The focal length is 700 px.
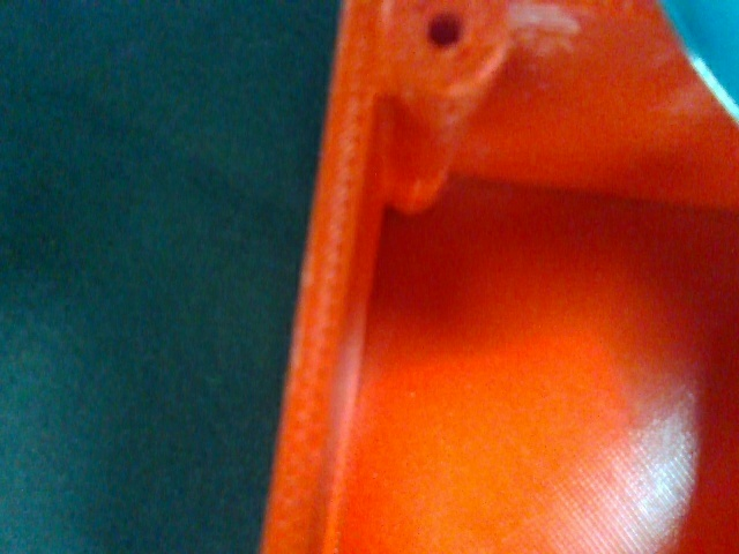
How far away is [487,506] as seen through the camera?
0.128m

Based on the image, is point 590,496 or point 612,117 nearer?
point 612,117

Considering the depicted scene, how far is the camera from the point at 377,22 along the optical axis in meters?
0.048

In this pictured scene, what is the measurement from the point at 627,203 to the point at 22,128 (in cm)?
11.2

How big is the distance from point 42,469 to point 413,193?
0.291ft

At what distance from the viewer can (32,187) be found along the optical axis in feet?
0.431

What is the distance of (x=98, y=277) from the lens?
131 mm

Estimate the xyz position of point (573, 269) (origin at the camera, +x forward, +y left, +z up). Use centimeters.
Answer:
(12.7, -3.7, 0.2)

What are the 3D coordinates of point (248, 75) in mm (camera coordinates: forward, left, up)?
(130, 23, 37)

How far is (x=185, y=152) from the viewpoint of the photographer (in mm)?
131

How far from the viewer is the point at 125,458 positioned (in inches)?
5.15

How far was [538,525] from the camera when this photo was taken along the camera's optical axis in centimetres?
12.7

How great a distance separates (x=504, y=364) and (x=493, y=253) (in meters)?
0.020

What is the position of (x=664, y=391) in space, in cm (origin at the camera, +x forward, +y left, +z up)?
(12.7, -5.3, -2.0)

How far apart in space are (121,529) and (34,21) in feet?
0.314

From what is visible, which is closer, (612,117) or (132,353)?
(612,117)

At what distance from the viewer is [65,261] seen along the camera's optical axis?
131mm

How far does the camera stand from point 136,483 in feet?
0.429

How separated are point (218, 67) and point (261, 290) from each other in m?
0.042

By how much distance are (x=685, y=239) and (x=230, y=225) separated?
0.082 meters

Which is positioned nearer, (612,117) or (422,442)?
(612,117)
